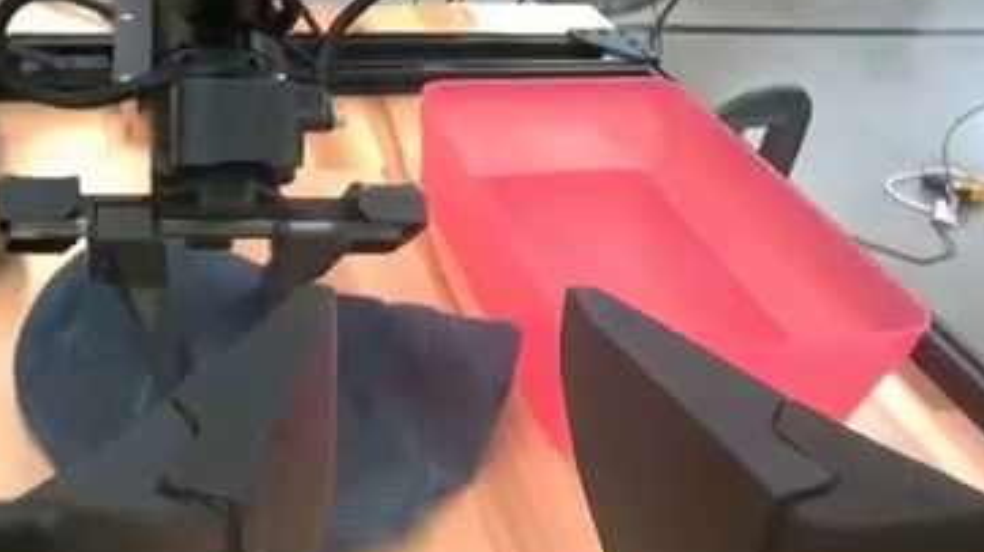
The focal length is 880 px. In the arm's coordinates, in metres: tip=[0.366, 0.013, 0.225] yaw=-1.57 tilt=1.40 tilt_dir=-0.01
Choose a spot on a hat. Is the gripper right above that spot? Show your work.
Hat: pixel (381, 392)
Going straight down, the gripper lands: below the picture
Gap right in the picture: about 0.013 m
Gap up in the picture: about 0.209 m
Picture right, in the arm's axes = (cos(yaw), sin(yaw)) = (cos(-1.57), sin(-1.57)) = (0.001, -1.000)
Picture up, in the arm's axes = (-sin(yaw), cos(yaw)) = (1.000, 0.001)
Move = gap right * picture right + gap up * picture up = 0.013 * (0.001, -1.000) + 0.209 * (1.000, 0.001) = (0.209, -0.013) m
New position = tip + move = (0.366, 0.013) + (0.209, -0.013) = (0.575, 0.000) m
Distance to move = sqrt(0.209^2 + (-0.013)^2) = 0.209 m
Lined up (within 0.02 m)? 0.209 >= 0.02, so no
